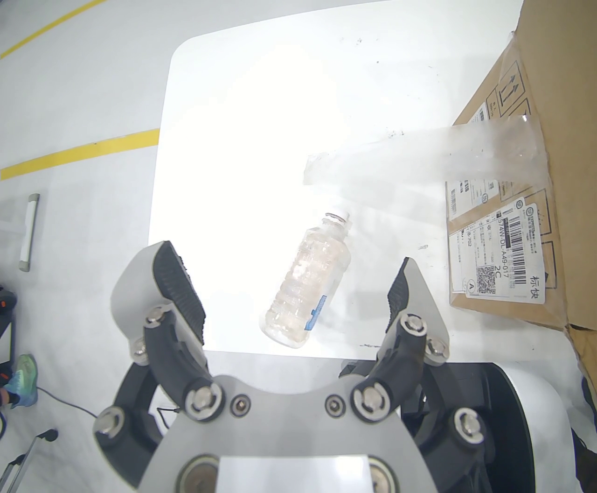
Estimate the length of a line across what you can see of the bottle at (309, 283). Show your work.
True size: about 17.2 cm
Opposite edges: (280, 342), (345, 211)
Apparent size = sqrt((345 - 280)^2 + (342 - 211)^2) = 146 px
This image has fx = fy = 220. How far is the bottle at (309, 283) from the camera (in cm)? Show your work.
Depth = focal length * true size / apparent size = 220 * 17.2 / 146 = 25.9 cm
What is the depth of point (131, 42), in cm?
130.6
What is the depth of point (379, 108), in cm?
33.6
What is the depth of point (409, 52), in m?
0.34
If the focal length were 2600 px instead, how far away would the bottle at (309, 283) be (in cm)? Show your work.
Depth = focal length * true size / apparent size = 2600 * 17.2 / 146 = 306.3 cm
